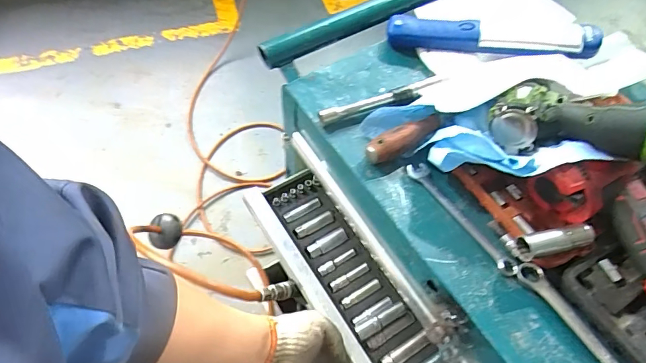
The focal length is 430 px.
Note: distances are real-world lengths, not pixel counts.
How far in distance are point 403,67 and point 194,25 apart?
134.9 centimetres

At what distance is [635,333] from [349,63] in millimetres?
450

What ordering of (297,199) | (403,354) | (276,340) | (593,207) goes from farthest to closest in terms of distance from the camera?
(297,199), (403,354), (276,340), (593,207)

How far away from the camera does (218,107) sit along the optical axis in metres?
1.644

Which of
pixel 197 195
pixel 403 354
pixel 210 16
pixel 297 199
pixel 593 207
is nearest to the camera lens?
pixel 593 207

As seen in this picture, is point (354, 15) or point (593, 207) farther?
point (354, 15)

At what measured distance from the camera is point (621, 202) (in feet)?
1.416

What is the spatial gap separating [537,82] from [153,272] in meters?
0.436

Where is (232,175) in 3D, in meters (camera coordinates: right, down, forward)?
(-0.326, -0.023, 1.543)

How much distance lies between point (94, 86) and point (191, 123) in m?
0.409

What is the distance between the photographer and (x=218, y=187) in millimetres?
1519

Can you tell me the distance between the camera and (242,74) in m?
1.655

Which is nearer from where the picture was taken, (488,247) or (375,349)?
(488,247)

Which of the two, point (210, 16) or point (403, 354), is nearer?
point (403, 354)

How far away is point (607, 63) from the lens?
0.556 m

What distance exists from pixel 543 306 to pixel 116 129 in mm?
1598

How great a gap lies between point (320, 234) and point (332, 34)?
11.75 inches

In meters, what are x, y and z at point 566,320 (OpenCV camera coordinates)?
(0.241, 0.137, 0.424)

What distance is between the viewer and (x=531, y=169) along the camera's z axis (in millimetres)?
441

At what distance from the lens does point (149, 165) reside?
62.59 inches

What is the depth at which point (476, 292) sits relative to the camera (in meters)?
0.447

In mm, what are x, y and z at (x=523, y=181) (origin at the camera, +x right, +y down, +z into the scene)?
(227, 0, 486)

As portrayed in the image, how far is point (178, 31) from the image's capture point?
1692 millimetres
